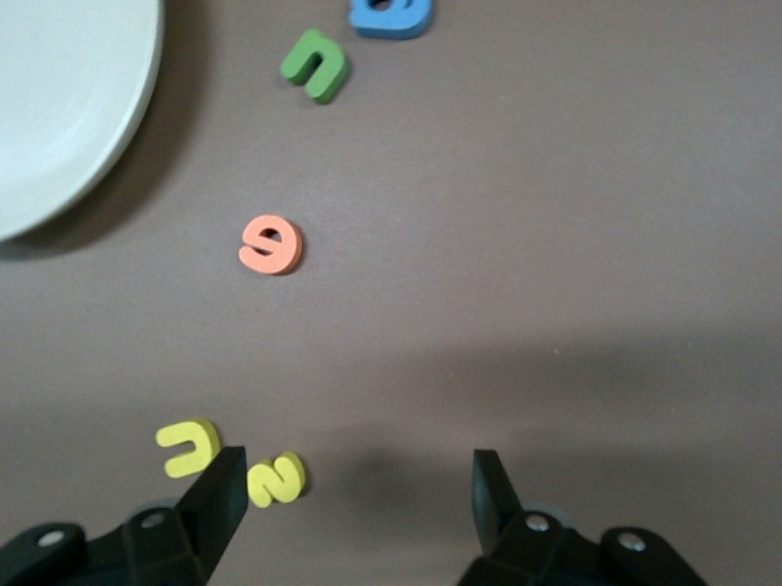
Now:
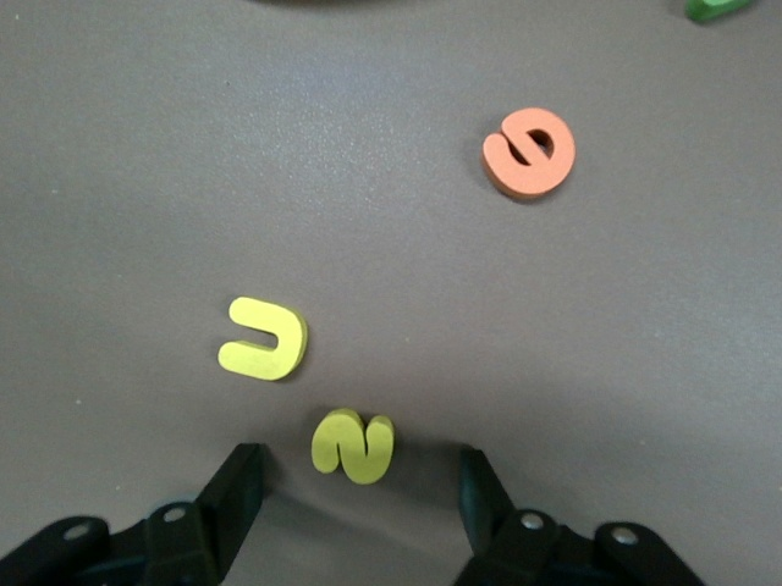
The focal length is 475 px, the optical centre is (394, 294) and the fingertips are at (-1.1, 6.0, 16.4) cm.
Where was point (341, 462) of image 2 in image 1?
[271, 494]
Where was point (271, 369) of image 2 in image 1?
[200, 462]
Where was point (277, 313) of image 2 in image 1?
[185, 426]
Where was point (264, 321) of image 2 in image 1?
[180, 436]
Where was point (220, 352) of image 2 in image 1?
[165, 468]
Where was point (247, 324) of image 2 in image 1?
[171, 443]
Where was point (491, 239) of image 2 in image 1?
[294, 302]
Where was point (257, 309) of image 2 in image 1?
[172, 431]
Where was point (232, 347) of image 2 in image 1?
[171, 462]
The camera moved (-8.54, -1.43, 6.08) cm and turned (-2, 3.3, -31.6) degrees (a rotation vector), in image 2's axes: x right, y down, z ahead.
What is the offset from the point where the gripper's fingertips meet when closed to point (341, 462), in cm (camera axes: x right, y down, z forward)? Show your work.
Same point in image 1: (271, 494)
Lens distortion: small
Corrected for the turn = (271, 494) rotated by (2, -3.3, 31.6) degrees = (160, 378)
Disparity in x = 160 − 341 = -181 px
Pixels from centre = 160 − 394 = -234 px
Depth = (focal length × move right − pixels from centre × move ahead) ÷ disparity = (475 × (-8.54) − (-234) × 6.08) ÷ (-181) = (-4056.5 − (-1422.72)) ÷ (-181) = -2633.78 ÷ (-181) = 14.6 cm
Right of the camera = (x − centre x) × depth ÷ focal length = (341 − 394) × 14.6 ÷ 475 = -1.6 cm
Down from the camera = (y − centre y) × depth ÷ focal length = (462 − 294) × 14.6 ÷ 475 = 5.2 cm
From the fingertips = (right, down, depth) − fingertips = (-1.6, 5.2, 14.6) − (-1.1, 6.0, 16.4) = (-0.5, -0.8, -1.8) cm
Between the fingers? yes
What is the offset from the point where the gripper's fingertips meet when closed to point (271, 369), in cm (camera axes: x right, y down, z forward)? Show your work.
Same point in image 1: (200, 462)
Lens distortion: small
Corrected for the turn = (200, 462) rotated by (2, -3.3, 31.6) degrees = (113, 313)
Disparity in x = 113 − 271 = -158 px
Pixels from centre = 113 − 394 = -281 px
Depth = (focal length × move right − pixels from centre × move ahead) ÷ disparity = (475 × (-8.54) − (-281) × 6.08) ÷ (-158) = (-4056.5 − (-1708.48)) ÷ (-158) = -2348.02 ÷ (-158) = 14.9 cm
Right of the camera = (x − centre x) × depth ÷ focal length = (271 − 394) × 14.9 ÷ 475 = -3.9 cm
Down from the camera = (y − centre y) × depth ÷ focal length = (369 − 294) × 14.9 ÷ 475 = 2.4 cm
From the fingertips = (right, down, depth) − fingertips = (-3.9, 2.4, 14.9) − (-1.1, 6.0, 16.4) = (-2.8, -3.6, -1.5) cm
Between the fingers? no
